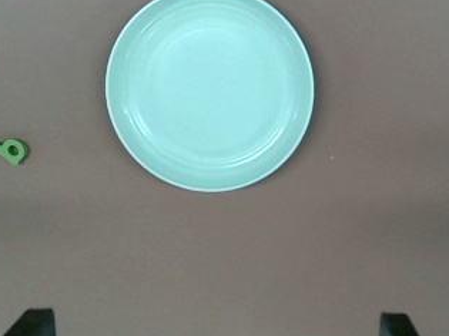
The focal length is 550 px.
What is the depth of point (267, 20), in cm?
51.8
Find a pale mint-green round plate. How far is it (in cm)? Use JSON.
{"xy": [208, 71], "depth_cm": 54.0}
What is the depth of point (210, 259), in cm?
58.7
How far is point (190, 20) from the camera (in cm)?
52.9
